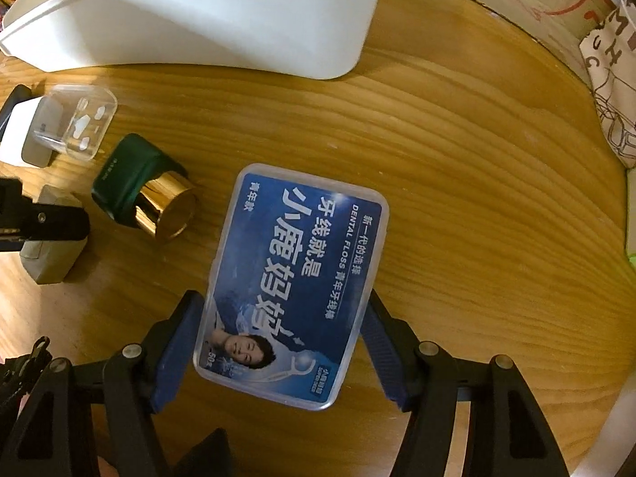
- Does the width of the blue dental floss box at column 299, row 286 exceed 4.2 cm? Return a boolean.
= True
- Estimate how far the gold cap at column 147, row 192 lies from the white bin at column 210, row 15 in the physical scene. (Unit: cm) Digits only.
= 8.3
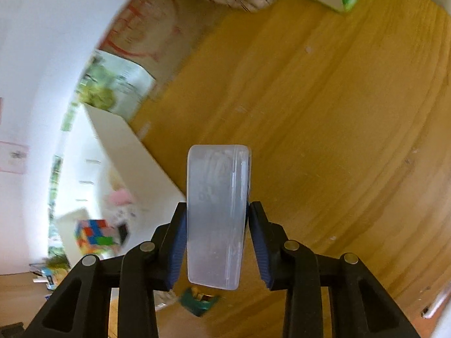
- Does the width of the frosted plastic case at column 217, row 212 exceed 8.1 cm? Return a boolean.
= False
- Estimate how far the bin at column 125, row 147 lies from the frosted plastic case at column 217, row 212 in the physical scene. (Unit: cm) Digits only.
= 19.5
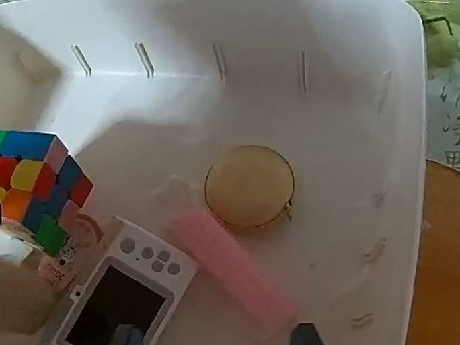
- Does the width of the round tan disc at column 251, row 187 exceed 10 cm? Return a boolean.
= False
- Estimate how far the pink bar at column 231, row 267 lies from the white bin at column 405, row 183 in the physical scene. (Unit: cm) Digits only.
= 10.1
